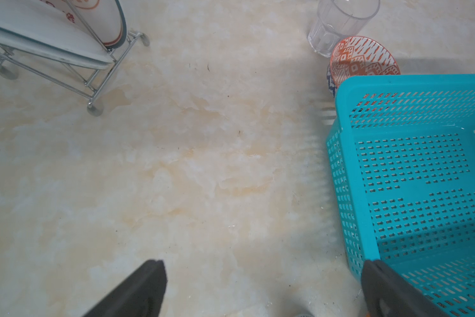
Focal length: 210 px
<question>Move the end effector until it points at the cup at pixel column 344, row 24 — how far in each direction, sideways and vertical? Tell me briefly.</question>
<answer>Translate 0.125 m to the right and 0.090 m up.</answer>
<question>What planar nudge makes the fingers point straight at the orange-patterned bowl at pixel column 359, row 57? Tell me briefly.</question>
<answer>0.163 m to the right and 0.046 m up.</answer>
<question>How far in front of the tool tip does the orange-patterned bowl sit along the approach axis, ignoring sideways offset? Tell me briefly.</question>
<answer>Estimated 0.295 m.</answer>
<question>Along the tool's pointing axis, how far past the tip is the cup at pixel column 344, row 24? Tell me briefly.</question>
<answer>0.278 m or so.</answer>
